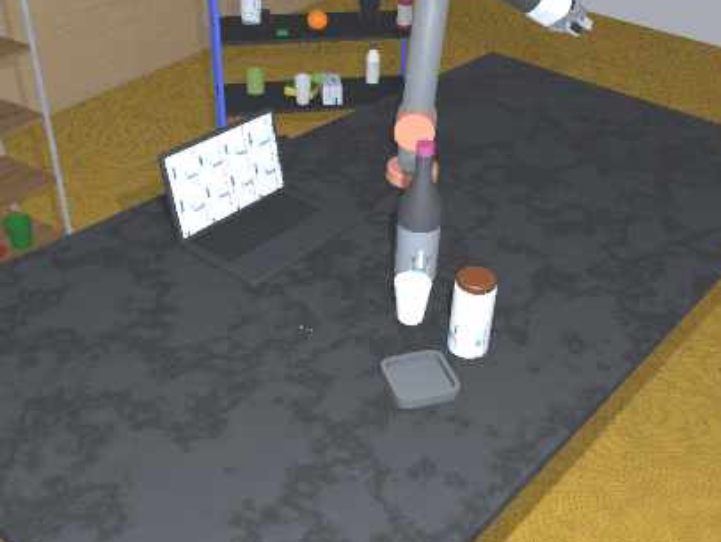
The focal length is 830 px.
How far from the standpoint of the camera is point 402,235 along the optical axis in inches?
56.86

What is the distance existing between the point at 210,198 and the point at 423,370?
1.921 feet

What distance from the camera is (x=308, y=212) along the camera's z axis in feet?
5.687

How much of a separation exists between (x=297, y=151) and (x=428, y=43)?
456 mm

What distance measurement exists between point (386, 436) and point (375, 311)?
0.301 meters

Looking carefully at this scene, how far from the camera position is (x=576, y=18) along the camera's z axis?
1.622 m

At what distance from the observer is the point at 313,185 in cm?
185.3

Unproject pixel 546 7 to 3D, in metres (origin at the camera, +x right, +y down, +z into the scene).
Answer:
(0.356, -0.504, 1.586)

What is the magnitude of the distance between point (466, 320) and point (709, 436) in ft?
5.181

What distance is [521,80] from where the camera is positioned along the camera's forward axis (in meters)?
2.398

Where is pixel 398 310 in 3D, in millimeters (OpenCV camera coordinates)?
(67, 68, 1451)

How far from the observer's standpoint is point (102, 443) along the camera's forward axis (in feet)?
3.971

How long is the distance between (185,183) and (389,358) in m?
0.547

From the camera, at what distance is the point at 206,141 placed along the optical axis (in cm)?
161.5

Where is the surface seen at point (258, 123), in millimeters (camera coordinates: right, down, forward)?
(-210, -303, 1709)

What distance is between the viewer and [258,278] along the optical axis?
1.538 metres

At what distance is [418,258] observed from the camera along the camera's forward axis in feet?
4.772
